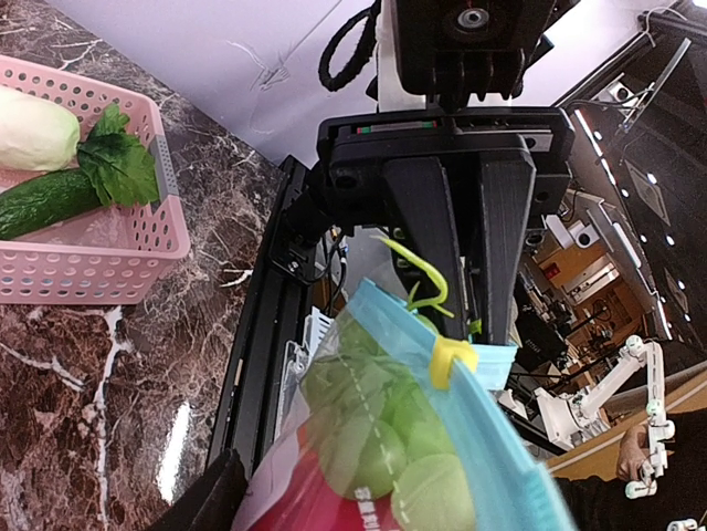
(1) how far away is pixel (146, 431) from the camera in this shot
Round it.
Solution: 9 in
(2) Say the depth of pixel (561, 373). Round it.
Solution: 136 in
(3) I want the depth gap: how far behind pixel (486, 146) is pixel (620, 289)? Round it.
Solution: 152 in
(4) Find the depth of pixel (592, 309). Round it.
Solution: 163 in
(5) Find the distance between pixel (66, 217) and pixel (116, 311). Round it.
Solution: 4 in
